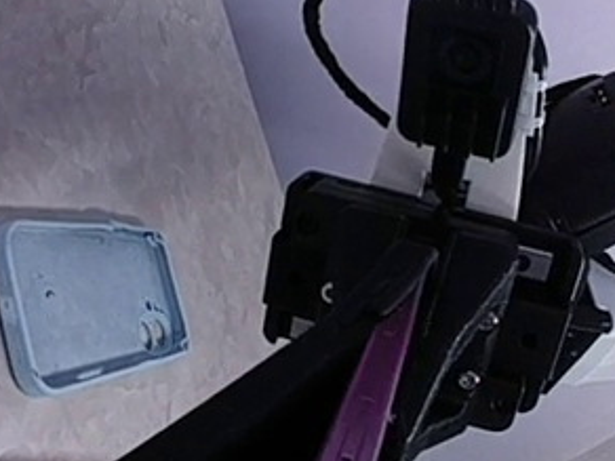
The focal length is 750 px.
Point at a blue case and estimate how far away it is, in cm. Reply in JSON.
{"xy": [85, 291], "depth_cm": 34.6}
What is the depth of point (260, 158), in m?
0.694
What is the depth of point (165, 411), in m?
0.386
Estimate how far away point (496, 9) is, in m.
0.192
